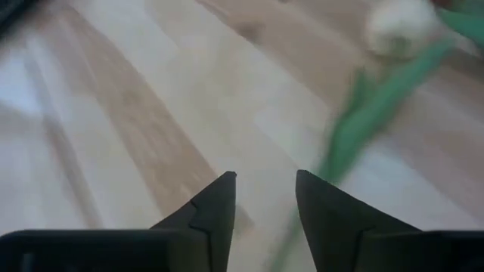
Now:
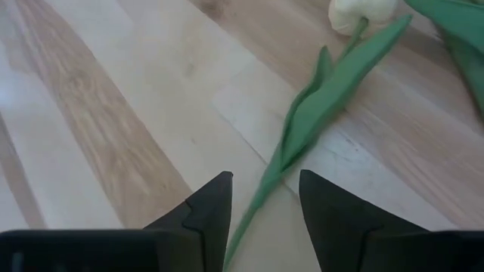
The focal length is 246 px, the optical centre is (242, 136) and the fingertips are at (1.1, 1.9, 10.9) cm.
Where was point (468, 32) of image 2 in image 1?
out of view
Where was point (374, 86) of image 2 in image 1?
[416, 106]
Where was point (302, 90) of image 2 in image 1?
[343, 109]
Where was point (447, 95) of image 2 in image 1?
out of view
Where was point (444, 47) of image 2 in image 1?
out of view
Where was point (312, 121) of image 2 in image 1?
[353, 138]
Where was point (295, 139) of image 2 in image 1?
[335, 155]
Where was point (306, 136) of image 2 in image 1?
[347, 152]
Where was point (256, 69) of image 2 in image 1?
[294, 89]
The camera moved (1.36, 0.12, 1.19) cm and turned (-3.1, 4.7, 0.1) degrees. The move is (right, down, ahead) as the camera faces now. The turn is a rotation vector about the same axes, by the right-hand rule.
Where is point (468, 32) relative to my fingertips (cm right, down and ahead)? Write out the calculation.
In image 1: out of view, so can't triangulate
Depth ≈ 12.0 cm
Right of the camera ≈ 11.2 cm
Down from the camera ≈ -5.2 cm
Offset = (right, down, depth) - fingertips = (11.2, -5.2, 12.0) - (1.1, 1.9, 10.9) = (10.1, -7.1, 1.1) cm
Between the fingers? no
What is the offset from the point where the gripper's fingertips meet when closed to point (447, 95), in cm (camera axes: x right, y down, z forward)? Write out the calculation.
In image 1: out of view, so can't triangulate
Depth ≈ 13.0 cm
Right of the camera ≈ 11.0 cm
Down from the camera ≈ -2.2 cm
Offset = (right, down, depth) - fingertips = (11.0, -2.2, 13.0) - (1.1, 1.9, 10.9) = (9.9, -4.1, 2.1) cm
Between the fingers? no
